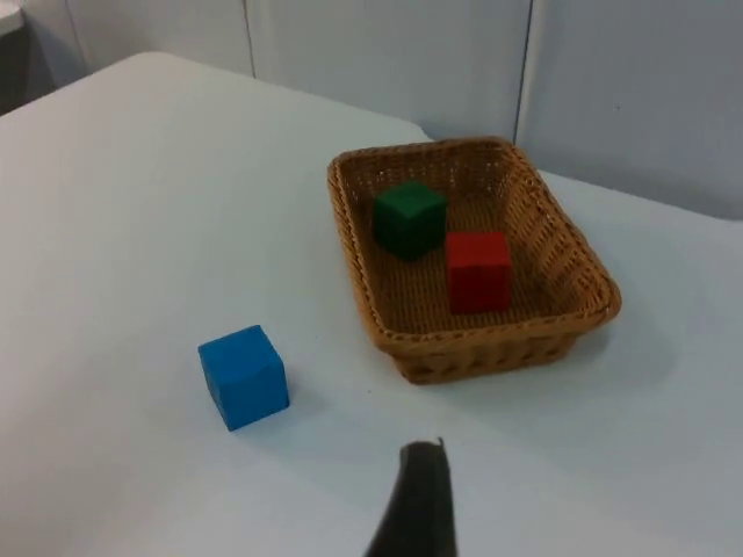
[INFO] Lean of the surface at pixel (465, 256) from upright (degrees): 89
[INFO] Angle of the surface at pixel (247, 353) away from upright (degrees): 90
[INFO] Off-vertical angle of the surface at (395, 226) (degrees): 0
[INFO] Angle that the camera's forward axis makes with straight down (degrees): 51
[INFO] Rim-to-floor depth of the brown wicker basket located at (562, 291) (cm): 5.8
